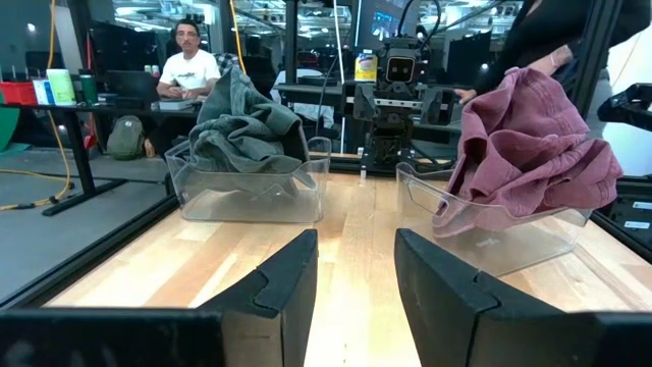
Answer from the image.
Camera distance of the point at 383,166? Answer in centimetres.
Approximately 75.8 centimetres.
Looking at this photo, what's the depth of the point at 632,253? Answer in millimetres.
Approximately 477 millimetres.
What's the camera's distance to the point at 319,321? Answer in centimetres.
Approximately 33.5 centimetres.
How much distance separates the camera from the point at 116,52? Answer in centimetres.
Approximately 378.0 centimetres.
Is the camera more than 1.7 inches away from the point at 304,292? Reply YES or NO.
YES.
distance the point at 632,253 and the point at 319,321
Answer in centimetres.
Approximately 47.6 centimetres.
